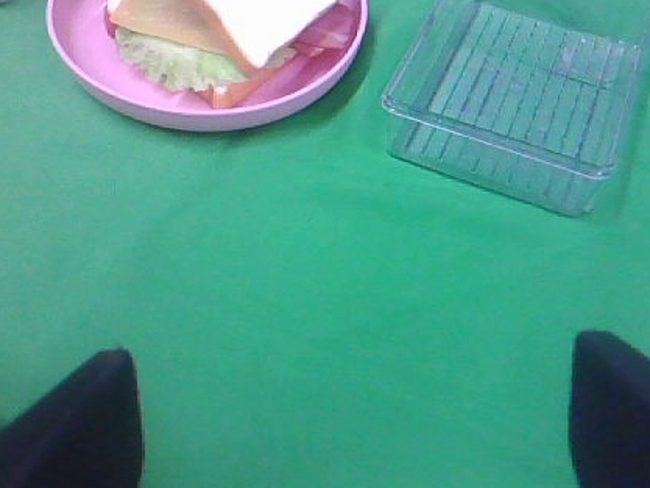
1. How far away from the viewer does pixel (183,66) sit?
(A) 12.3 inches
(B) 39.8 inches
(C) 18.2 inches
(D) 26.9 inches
C
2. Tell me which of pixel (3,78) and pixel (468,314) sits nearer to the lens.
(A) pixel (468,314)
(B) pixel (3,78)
A
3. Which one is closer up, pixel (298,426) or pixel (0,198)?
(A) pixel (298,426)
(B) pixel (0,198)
A
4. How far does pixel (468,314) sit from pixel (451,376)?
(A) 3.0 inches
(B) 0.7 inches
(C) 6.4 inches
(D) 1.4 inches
D
